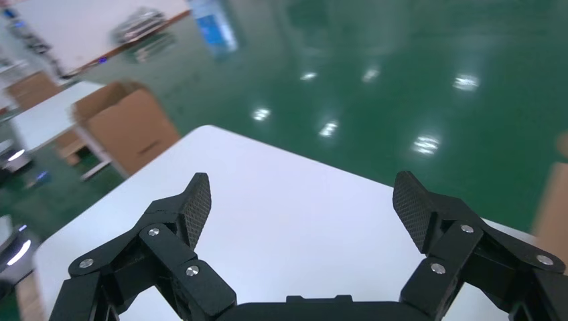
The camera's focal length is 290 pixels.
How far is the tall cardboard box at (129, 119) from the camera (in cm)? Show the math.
Physical span ≈ 27.8 cm
Opposite edges: (98, 143), (156, 100)
Span in the image = √((156 − 98)² + (143 − 100)²) = 72 px
Depth = focal length × physical span / span in the image = 290 × 27.8 / 72 = 112.0 cm
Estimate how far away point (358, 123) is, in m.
1.874
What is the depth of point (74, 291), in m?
0.076
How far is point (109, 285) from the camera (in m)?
0.087
